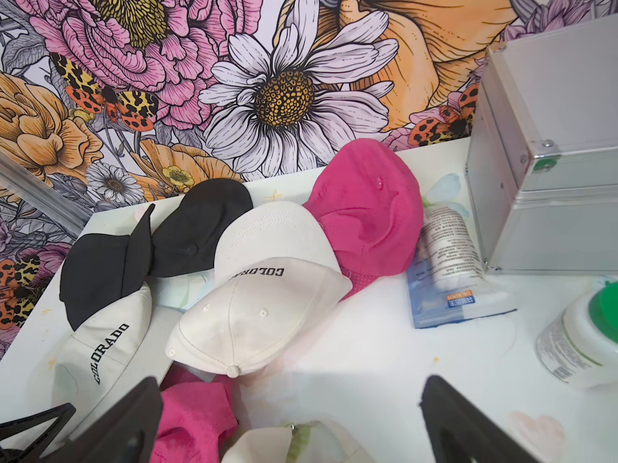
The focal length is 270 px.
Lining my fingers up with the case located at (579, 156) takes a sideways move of 195 mm to the right.
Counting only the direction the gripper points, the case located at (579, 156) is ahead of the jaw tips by 126 mm.
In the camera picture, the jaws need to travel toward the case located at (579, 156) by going up.
